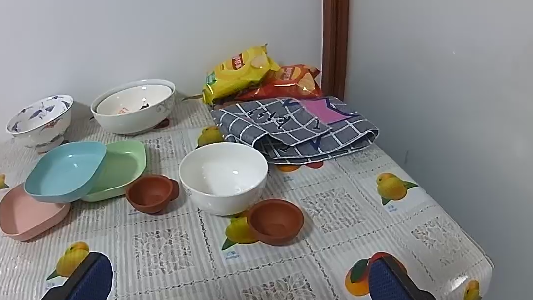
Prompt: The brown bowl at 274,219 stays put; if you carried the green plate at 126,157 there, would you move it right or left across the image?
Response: Right

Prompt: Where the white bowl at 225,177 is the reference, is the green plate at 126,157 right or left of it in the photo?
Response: Left

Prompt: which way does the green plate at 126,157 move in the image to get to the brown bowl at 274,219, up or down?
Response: Down

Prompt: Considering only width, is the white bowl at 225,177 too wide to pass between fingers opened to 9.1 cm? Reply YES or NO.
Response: YES

